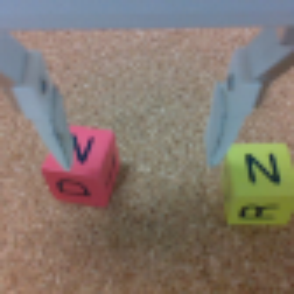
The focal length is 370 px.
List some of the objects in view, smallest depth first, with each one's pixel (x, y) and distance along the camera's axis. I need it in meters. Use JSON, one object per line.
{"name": "yellow letter cube", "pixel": [257, 180], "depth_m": 0.199}
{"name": "red letter cube", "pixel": [92, 176], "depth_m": 0.207}

